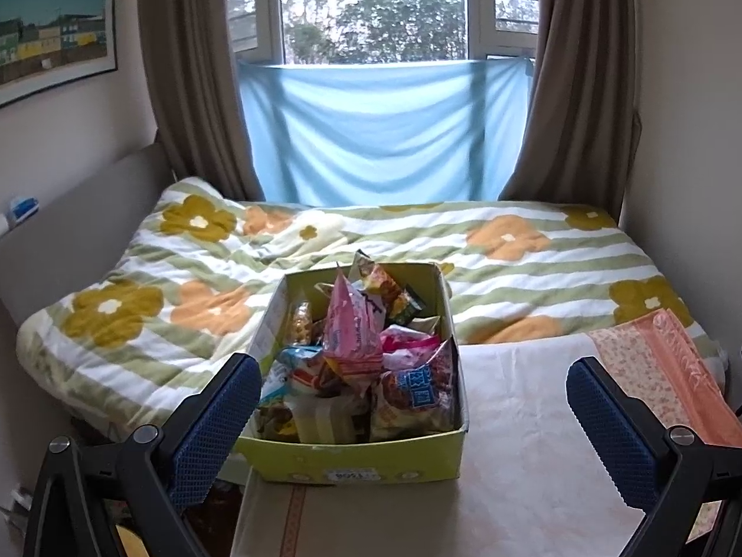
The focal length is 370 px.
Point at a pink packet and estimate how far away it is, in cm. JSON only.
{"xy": [351, 329], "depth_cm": 36.3}
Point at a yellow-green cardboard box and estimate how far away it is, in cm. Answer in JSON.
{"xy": [433, 456], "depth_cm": 32.3}
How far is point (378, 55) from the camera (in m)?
1.42
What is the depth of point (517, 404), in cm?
47.1
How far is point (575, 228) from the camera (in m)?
1.26
